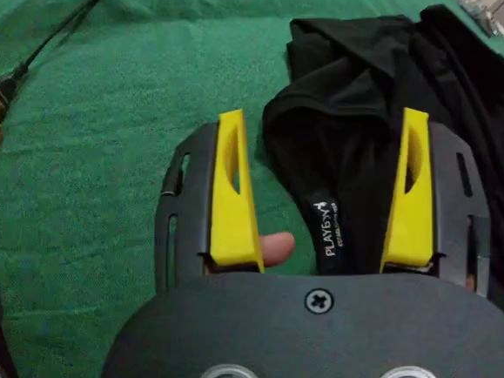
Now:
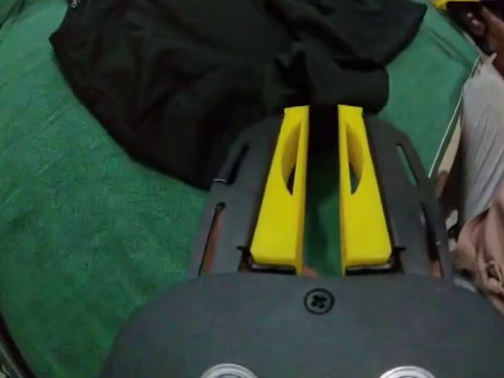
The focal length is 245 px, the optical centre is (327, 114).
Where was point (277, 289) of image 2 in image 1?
on the gripper
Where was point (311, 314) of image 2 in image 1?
on the gripper
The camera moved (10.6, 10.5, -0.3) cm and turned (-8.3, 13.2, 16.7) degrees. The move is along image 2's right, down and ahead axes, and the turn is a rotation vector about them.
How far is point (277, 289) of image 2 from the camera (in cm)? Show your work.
Match in image 1: it moves with the camera, so can't triangulate
Estimated depth ~ 4.9 cm
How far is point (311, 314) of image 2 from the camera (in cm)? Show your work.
Match in image 1: it moves with the camera, so can't triangulate
Estimated depth ~ 4.4 cm
